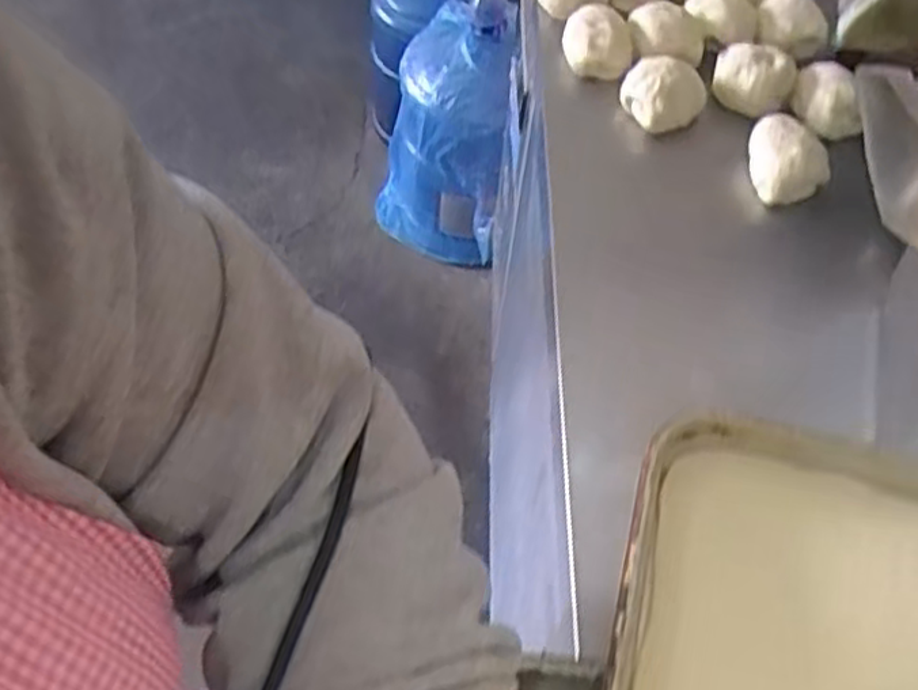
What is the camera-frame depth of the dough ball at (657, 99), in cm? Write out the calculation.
Edges: (618, 96), (707, 96)
Physical size across the view ≈ 7.7 cm
Size in the image = 707 − 618 = 89 px
Focal length ≈ 880 px
Distance = focal length × physical size ÷ size in the image = 880 × 7.7 ÷ 89 = 76.1 cm
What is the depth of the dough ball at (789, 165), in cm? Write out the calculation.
Edges: (780, 112), (780, 206)
Physical size across the view ≈ 7.7 cm
Size in the image = 206 − 112 = 94 px
Distance = focal length × physical size ÷ size in the image = 880 × 7.7 ÷ 94 = 72.1 cm
